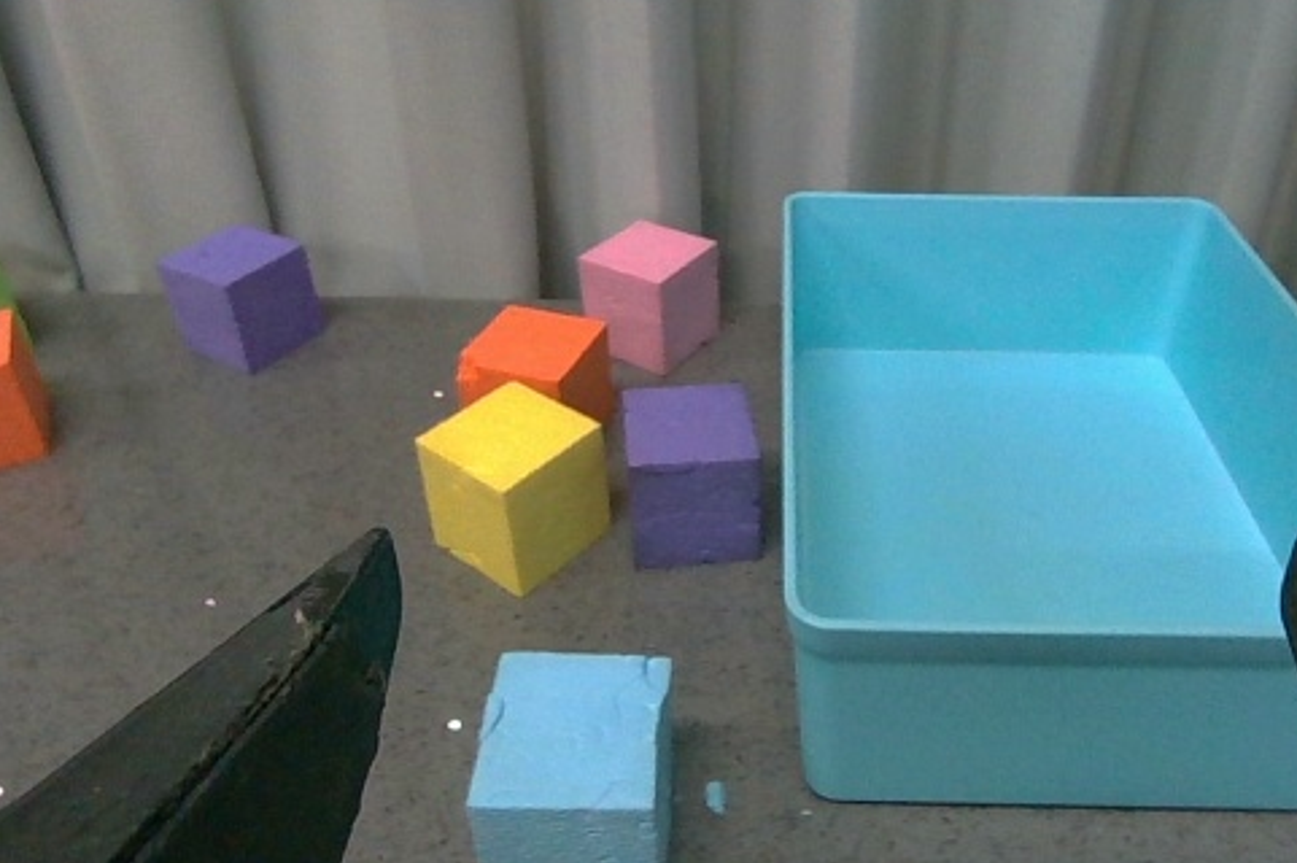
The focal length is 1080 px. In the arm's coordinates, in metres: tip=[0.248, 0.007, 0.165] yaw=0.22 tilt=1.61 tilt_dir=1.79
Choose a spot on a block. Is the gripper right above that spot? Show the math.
Block: pixel (572, 769)
Spot straight below the gripper: below the picture
Error right in the picture ≈ -0.065 m
Error up in the picture ≈ 0.155 m
Picture right, in the arm's axes = (cos(yaw), sin(yaw)) = (cos(0.22), sin(0.22)) = (0.976, 0.218)
Picture up, in the arm's axes = (-sin(yaw), cos(yaw)) = (-0.218, 0.976)
Move = error right * picture right + error up * picture up = -0.065 * (0.976, 0.218) + 0.155 * (-0.218, 0.976) = (-0.097, 0.137) m
New position = tip + move = (0.248, 0.007) + (-0.097, 0.137) = (0.151, 0.144) m
Length of the move = sqrt((-0.097)^2 + 0.137^2) = 0.168 m
Lined up (within 0.02 m)? 0.168 >= 0.02, so no
